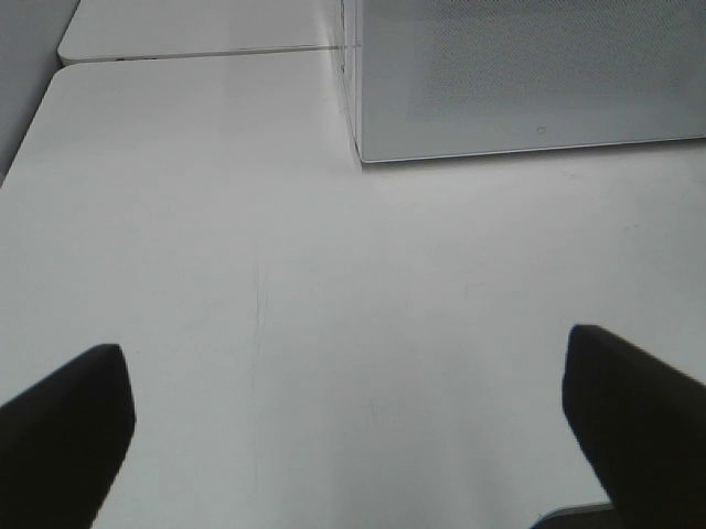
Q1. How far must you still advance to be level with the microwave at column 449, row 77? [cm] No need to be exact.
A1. 39 centimeters

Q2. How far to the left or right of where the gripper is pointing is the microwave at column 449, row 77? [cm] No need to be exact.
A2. right: 9 centimeters

